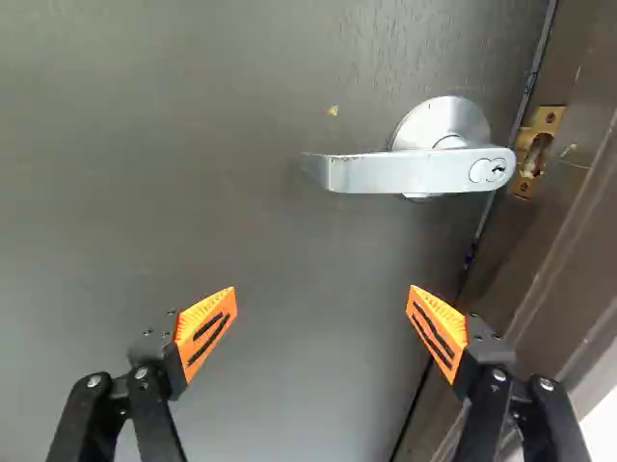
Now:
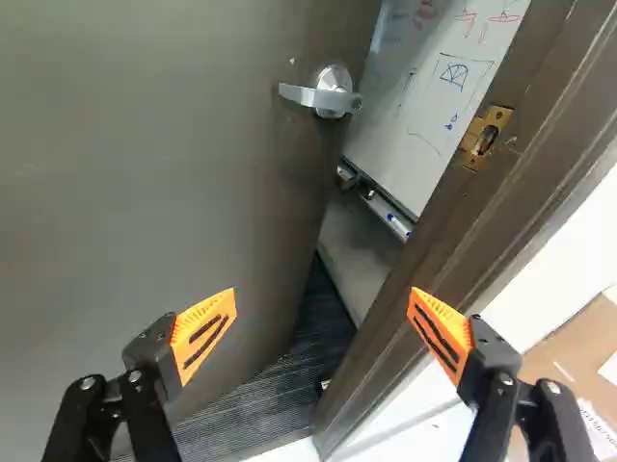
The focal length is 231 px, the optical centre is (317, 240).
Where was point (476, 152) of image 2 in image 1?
[530, 173]
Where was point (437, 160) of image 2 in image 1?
hidden
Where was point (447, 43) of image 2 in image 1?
hidden
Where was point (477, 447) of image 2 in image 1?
on the gripper
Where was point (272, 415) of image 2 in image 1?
out of view
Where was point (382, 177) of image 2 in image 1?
hidden
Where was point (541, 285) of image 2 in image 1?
out of view
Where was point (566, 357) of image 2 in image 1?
out of view
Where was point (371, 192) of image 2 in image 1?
hidden
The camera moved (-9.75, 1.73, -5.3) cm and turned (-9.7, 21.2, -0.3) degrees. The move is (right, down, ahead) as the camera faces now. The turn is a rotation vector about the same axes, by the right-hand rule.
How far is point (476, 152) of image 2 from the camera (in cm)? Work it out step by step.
In image 1: (530, 173)
Lens distortion: small
With the camera's turn undone = (530, 173) rotated by (9.7, -21.2, 0.3) degrees = (415, 149)
Disparity in x = 415 - 476 = -61 px
Pixels from centre = 415 - 317 = 98 px
Depth = (focal length * move right - pixels from centre * move ahead) / disparity = (231 * (-9.75) - 98 * (-5.3)) / (-61) = (-2252.25 - (-519.4)) / (-61) = -1732.85 / (-61) = 28.4 cm
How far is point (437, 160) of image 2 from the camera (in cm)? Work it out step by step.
In image 1: hidden, so can't triangulate
Estimated depth ~ 71.7 cm
